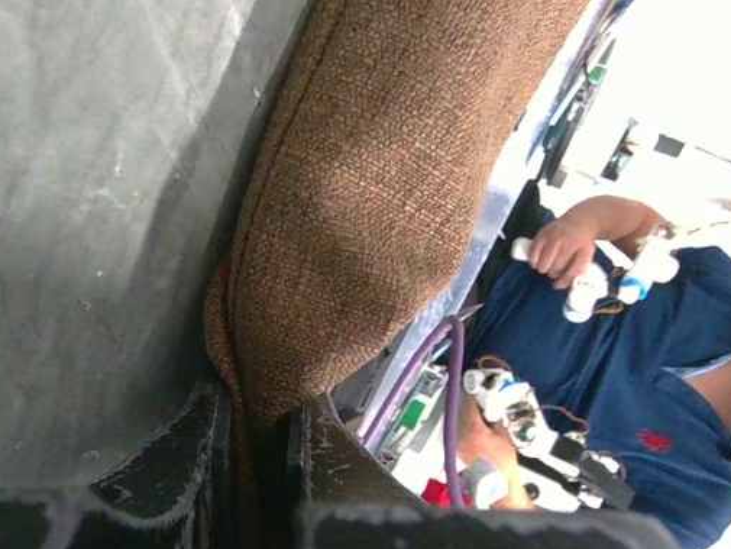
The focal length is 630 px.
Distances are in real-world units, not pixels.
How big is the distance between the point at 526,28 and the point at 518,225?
39.28 inches

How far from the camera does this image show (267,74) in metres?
0.11

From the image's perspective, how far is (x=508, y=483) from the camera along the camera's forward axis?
83.9cm

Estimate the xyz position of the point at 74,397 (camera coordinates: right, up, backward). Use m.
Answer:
(-0.050, -0.021, -0.102)

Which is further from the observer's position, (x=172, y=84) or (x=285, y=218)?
(x=285, y=218)

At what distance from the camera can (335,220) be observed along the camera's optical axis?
114 millimetres

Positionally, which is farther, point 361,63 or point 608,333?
point 608,333

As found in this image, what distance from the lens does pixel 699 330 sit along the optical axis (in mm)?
1064

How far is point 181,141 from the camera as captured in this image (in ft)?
0.32

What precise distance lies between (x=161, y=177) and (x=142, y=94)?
16mm

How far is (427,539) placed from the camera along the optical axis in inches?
1.28

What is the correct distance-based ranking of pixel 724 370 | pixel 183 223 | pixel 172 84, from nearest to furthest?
pixel 172 84, pixel 183 223, pixel 724 370

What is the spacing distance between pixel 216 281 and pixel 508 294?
1.01 m

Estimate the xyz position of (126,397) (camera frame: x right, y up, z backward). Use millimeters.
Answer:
(-48, -24, -119)

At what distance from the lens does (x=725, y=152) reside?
2670 mm

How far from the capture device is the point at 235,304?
0.388ft

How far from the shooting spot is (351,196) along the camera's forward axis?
11.4 centimetres

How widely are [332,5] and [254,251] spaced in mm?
47

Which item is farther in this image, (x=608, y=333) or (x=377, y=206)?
(x=608, y=333)

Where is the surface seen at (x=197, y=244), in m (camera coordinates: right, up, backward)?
(-0.032, 0.006, -0.118)

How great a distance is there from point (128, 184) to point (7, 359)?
3.0cm

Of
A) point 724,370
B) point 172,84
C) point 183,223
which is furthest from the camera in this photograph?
point 724,370

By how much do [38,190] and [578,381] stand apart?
3.578 ft
